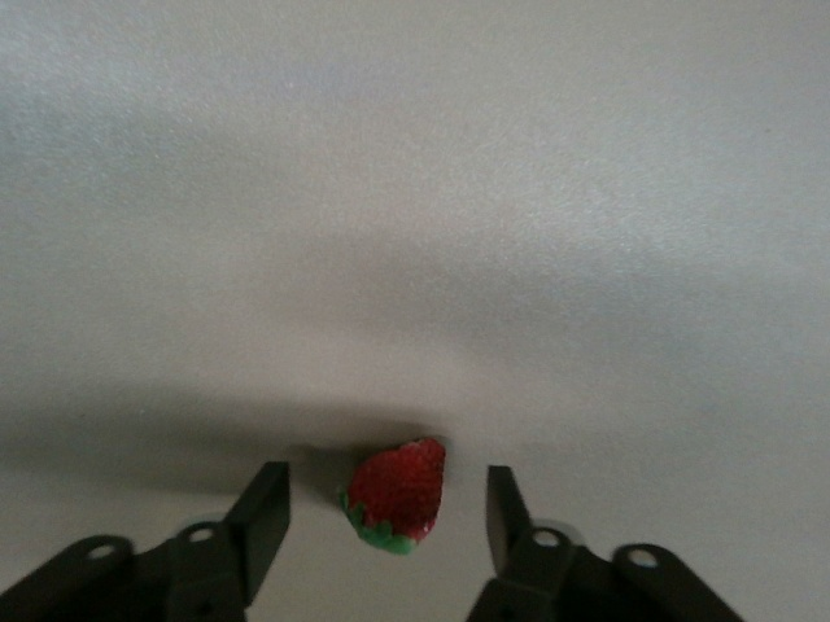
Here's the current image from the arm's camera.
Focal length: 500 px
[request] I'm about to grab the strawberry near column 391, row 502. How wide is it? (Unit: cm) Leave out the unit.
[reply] 2.8
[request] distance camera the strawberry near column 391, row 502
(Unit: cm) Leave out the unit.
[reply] 14.9
